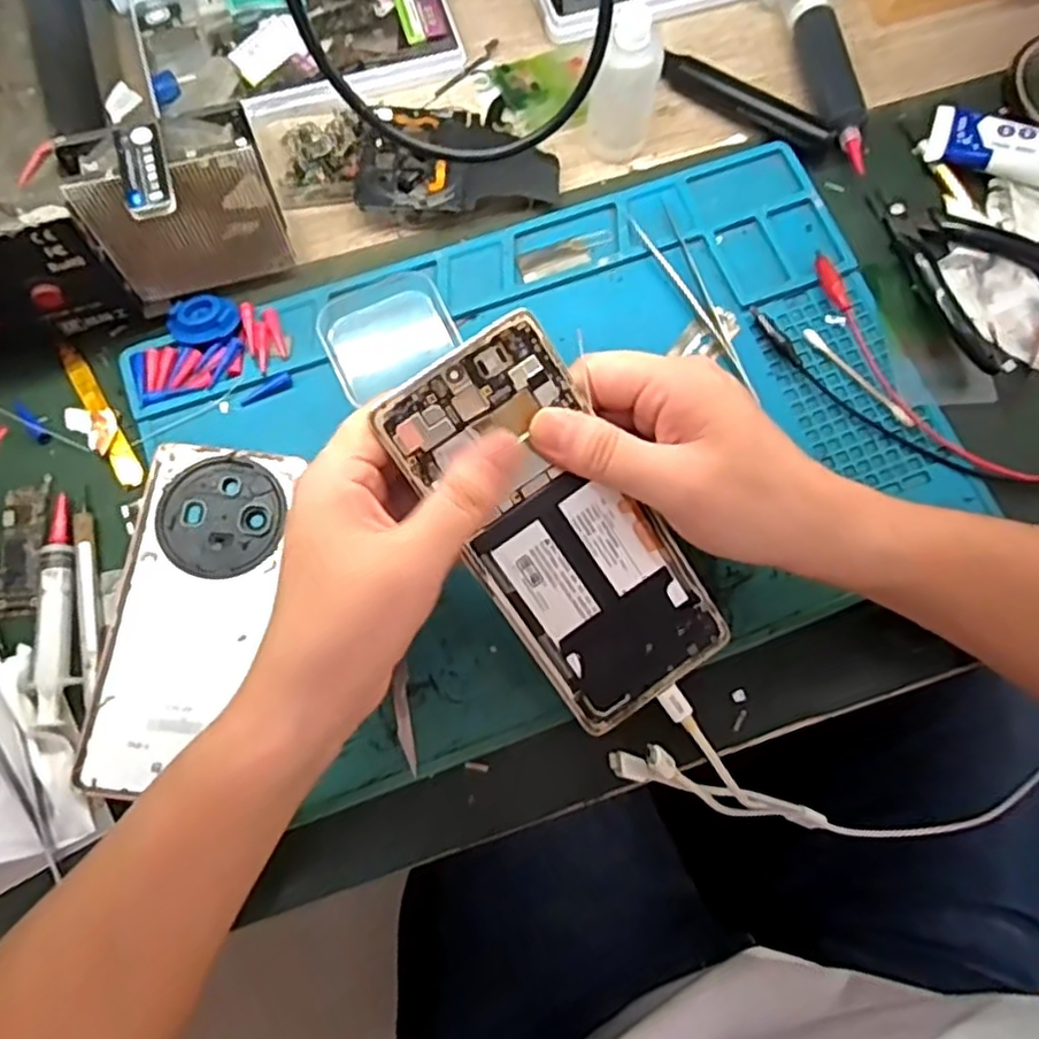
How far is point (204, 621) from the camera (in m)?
0.346
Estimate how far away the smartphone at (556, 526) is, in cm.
30.5
